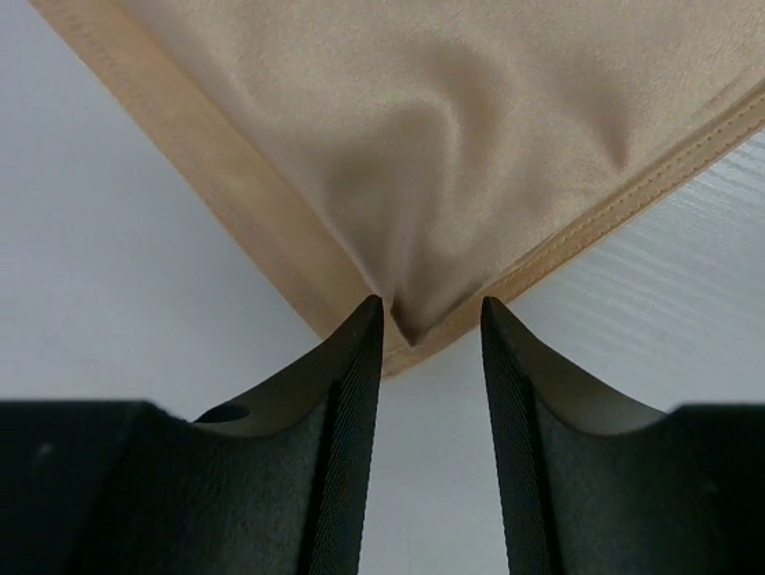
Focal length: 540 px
Along the gripper's axis, how far is the napkin at [456, 78] ahead of the jaws?
5.2 centimeters
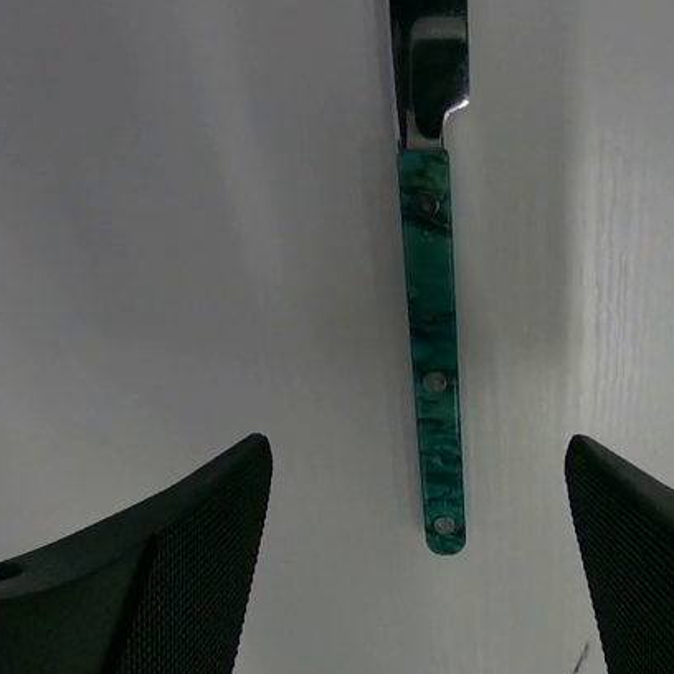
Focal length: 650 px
Along the gripper's axis, how far is the teal handle at [433, 367] ahead of the jaws?
2.8 centimeters
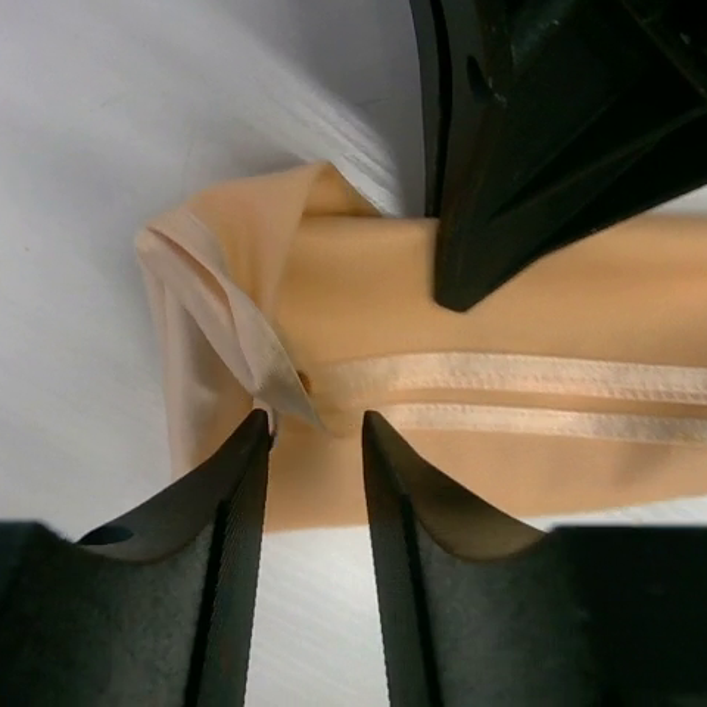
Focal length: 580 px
Along the gripper's axis, how far is the napkin at [591, 332] ahead of the jaws?
3.3 centimeters
